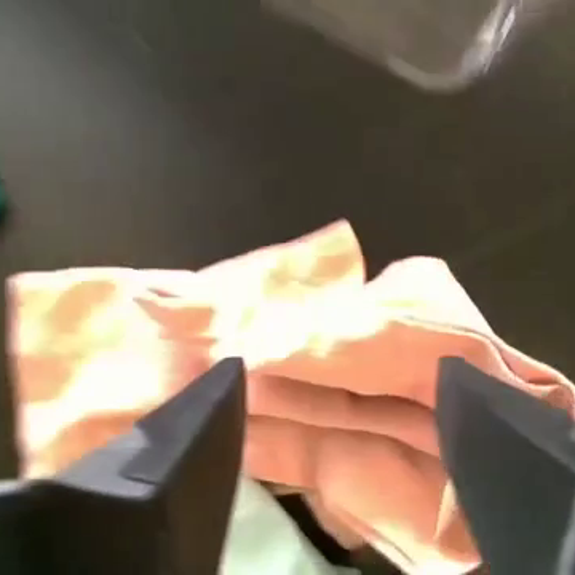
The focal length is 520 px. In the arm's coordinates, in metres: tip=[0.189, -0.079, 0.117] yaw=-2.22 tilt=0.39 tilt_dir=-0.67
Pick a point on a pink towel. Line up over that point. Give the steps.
Pink towel: at (253, 345)
Spot straight below the gripper: (327, 353)
Error right in the image: about -0.025 m
Error up in the image: about 0.001 m
Image right, in the arm's axes = (cos(yaw), sin(yaw)) = (cos(-2.22), sin(-2.22)) = (-0.605, -0.797)
Image up, in the arm's axes = (-sin(yaw), cos(yaw)) = (0.797, -0.605)
Move = error right * image right + error up * image up = -0.025 * (-0.605, -0.797) + 0.001 * (0.797, -0.605) = (0.016, 0.019) m
New position = tip + move = (0.189, -0.079) + (0.016, 0.019) = (0.205, -0.060) m
Distance to move = sqrt(0.016^2 + 0.019^2) = 0.025 m
Lined up before moving (within 0.02 m)? 0.025 >= 0.02, so no
